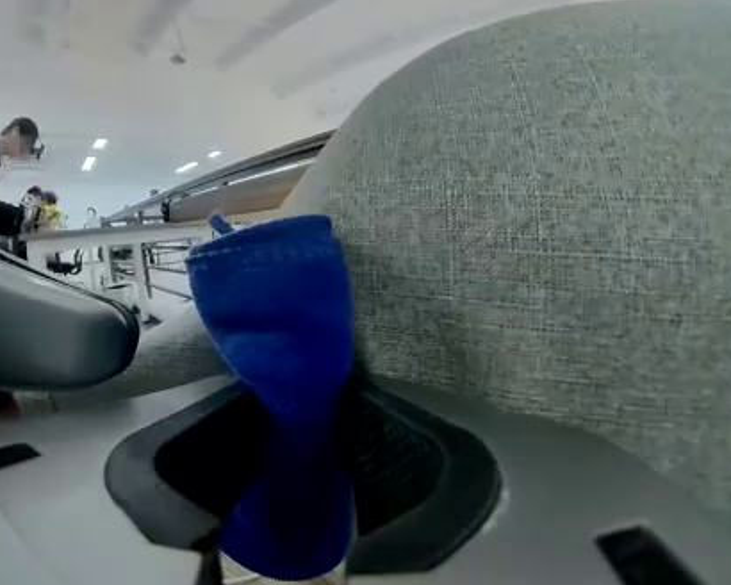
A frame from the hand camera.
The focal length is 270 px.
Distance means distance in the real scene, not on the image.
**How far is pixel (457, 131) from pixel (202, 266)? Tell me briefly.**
0.3 feet or so.

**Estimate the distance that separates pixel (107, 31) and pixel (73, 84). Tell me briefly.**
Just about 4.1 feet.

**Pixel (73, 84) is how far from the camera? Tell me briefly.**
About 5.8 feet.

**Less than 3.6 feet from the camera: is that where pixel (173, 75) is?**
no

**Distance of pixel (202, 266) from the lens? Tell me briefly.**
It's 0.3 feet away.

